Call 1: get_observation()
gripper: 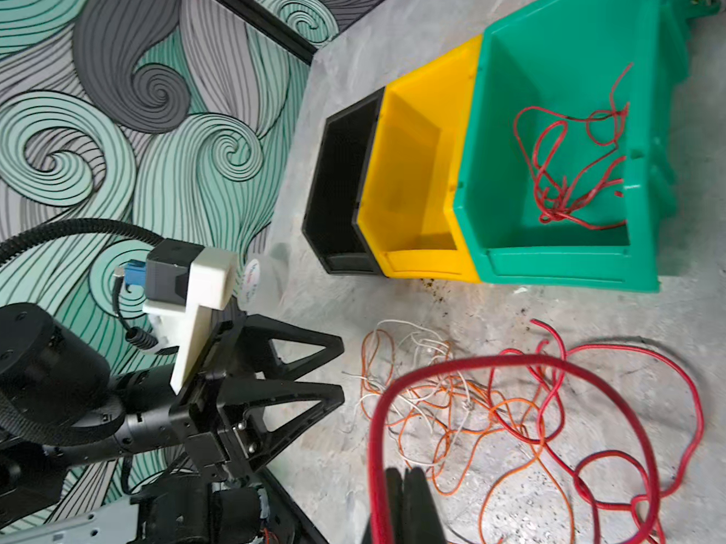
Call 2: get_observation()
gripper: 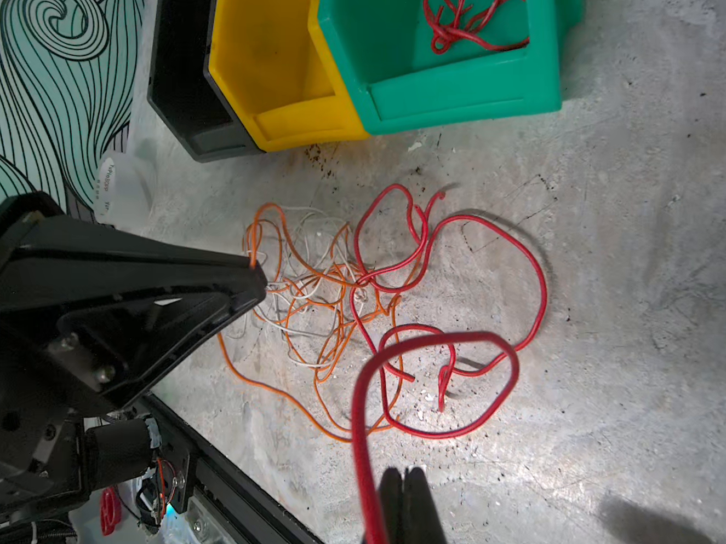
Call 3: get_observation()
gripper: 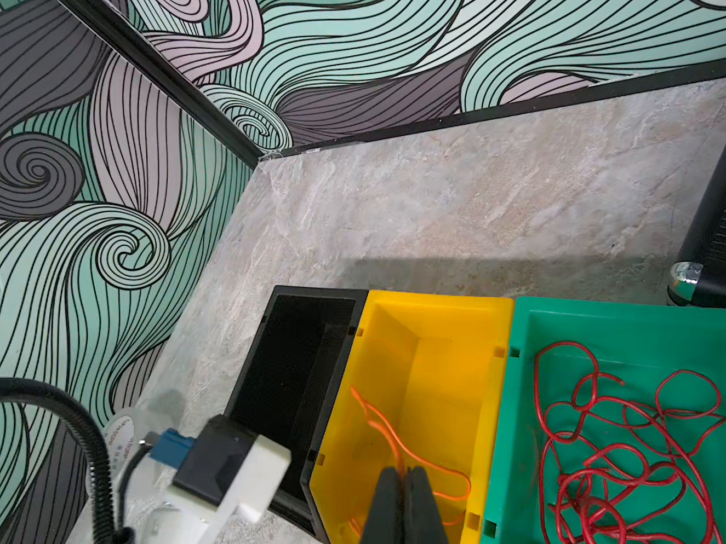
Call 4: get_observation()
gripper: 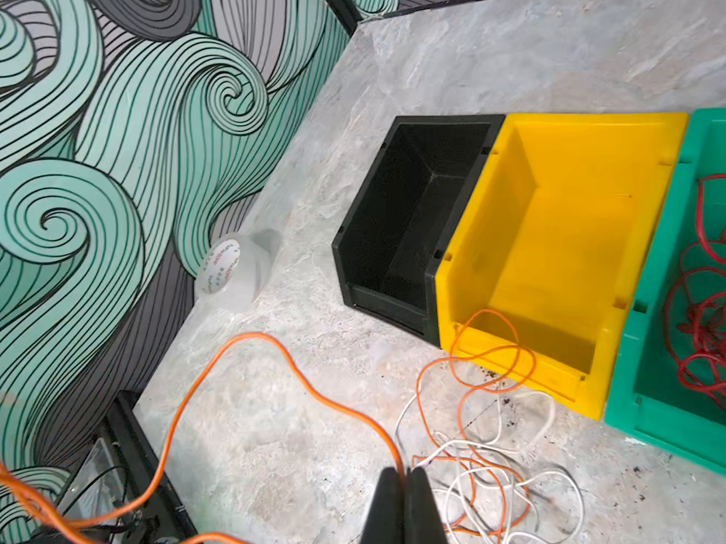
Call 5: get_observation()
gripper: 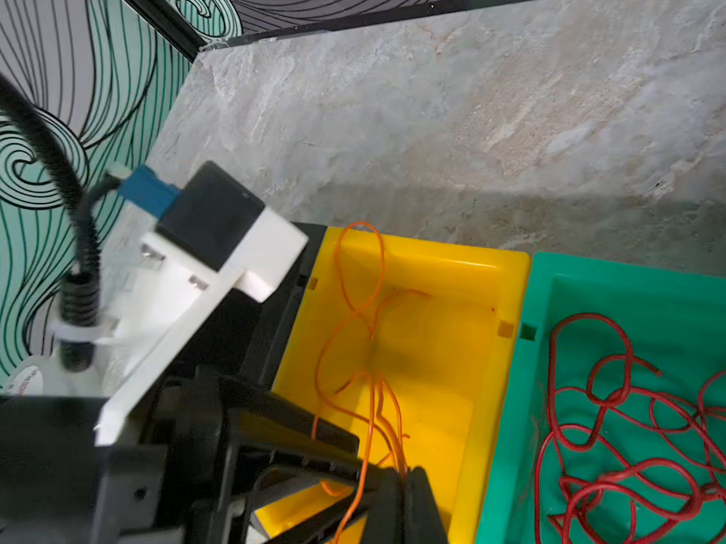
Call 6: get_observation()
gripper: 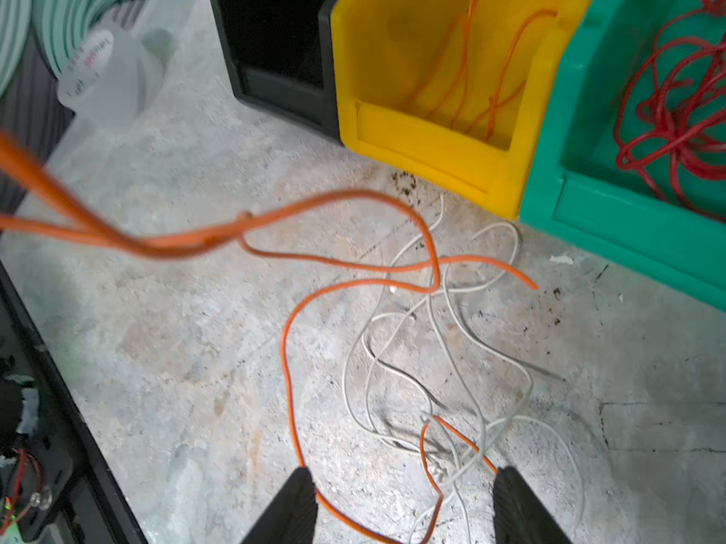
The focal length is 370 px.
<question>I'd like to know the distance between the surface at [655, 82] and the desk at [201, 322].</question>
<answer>~0.323 metres</answer>
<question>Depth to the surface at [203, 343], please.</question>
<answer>~0.291 metres</answer>
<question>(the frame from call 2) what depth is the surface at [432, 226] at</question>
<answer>~0.240 metres</answer>
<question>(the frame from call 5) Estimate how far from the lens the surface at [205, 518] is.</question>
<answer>~0.118 metres</answer>
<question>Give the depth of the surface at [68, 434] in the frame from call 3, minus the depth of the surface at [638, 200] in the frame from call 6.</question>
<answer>0.453 metres</answer>
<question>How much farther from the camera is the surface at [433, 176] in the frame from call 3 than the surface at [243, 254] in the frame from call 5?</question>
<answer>0.296 metres</answer>
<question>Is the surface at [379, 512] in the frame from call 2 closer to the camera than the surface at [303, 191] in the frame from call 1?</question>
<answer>yep</answer>
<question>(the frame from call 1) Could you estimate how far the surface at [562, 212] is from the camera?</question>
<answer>~0.250 metres</answer>
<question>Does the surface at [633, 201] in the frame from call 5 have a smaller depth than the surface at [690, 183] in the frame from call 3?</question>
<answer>yep</answer>
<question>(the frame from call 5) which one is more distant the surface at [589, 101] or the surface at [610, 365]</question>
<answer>the surface at [589, 101]</answer>
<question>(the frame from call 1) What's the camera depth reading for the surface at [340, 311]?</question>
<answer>~0.495 metres</answer>
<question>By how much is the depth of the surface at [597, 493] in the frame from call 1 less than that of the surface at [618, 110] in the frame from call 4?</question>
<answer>0.099 metres</answer>
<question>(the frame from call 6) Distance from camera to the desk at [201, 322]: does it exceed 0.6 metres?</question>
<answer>nope</answer>
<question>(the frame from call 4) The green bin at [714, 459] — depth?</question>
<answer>~0.173 metres</answer>
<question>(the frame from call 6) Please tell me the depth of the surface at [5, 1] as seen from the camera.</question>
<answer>~0.470 metres</answer>
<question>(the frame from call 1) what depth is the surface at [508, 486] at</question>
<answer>~0.263 metres</answer>
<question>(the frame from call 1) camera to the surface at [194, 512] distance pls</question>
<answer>~0.438 metres</answer>
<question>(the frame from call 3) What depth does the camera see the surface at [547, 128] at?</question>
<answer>~0.371 metres</answer>
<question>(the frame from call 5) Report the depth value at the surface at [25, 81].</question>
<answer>~0.495 metres</answer>
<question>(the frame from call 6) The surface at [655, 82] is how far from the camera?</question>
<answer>~0.175 metres</answer>
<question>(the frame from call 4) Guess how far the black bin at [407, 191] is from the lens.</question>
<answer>~0.396 metres</answer>
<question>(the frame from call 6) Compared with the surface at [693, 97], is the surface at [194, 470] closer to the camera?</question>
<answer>nope</answer>
